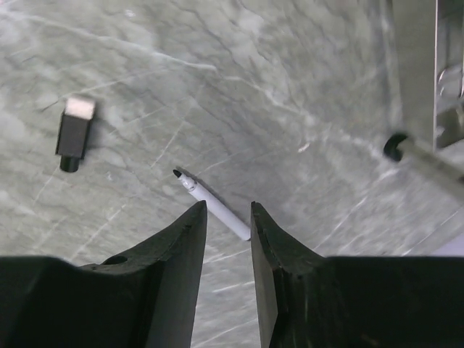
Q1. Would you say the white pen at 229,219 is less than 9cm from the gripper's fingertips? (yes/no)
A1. yes

